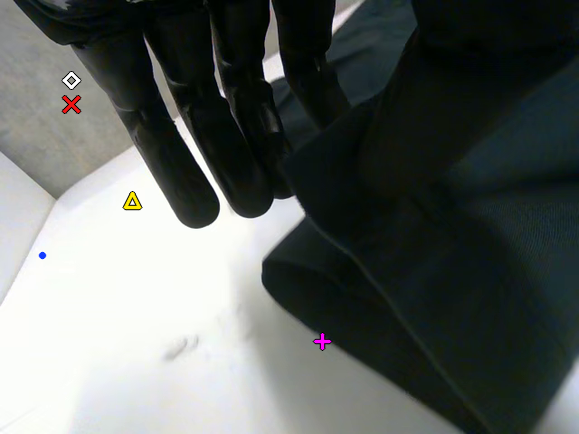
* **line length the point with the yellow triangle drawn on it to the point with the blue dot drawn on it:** 150 millimetres
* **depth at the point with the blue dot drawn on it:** 482 millimetres
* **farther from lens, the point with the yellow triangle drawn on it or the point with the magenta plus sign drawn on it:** The point with the yellow triangle drawn on it
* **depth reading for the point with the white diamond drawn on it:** 620 millimetres
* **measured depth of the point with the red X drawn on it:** 638 millimetres
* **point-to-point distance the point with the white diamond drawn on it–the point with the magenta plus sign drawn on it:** 670 millimetres
